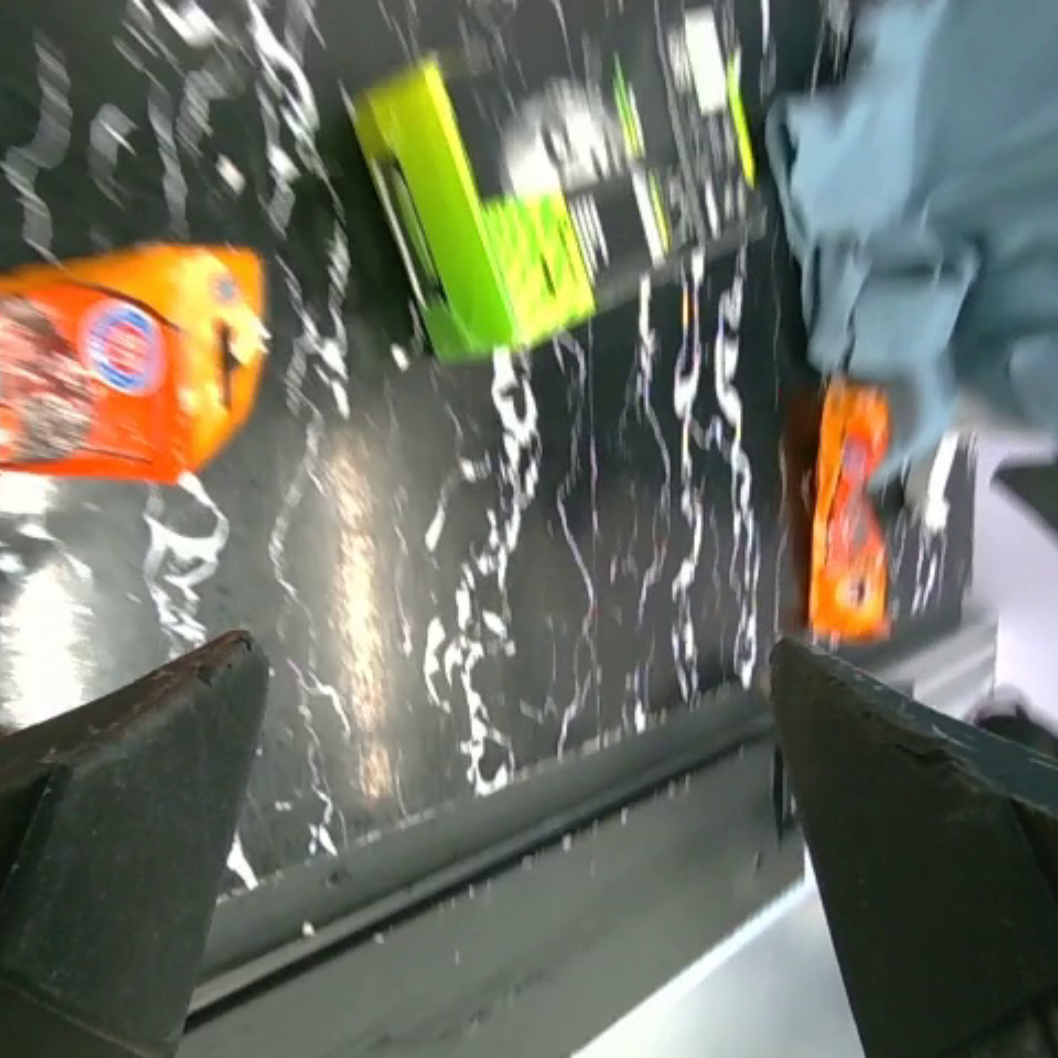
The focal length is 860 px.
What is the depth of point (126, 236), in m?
0.27
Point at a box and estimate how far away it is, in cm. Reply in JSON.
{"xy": [547, 177], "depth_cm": 32.4}
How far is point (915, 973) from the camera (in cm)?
9.5
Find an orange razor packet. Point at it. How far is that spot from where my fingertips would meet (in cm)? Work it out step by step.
Where the fingertips would meet: pixel (523, 649), depth ≈ 14.9 cm
Orange razor packet: pixel (113, 364), depth ≈ 24.7 cm
Ahead = object depth - fingertip depth = 24.7 - 14.9 = 9.8 cm
Right of the fingertips ≈ -12.0 cm
Down from the fingertips ≈ -6.9 cm
Total distance = sqrt(ahead^2 + right^2 + down^2) = sqrt(9.8^2 + (-12.0)^2 + (-6.9)^2) = 17.0 cm
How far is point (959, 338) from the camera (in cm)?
64.5
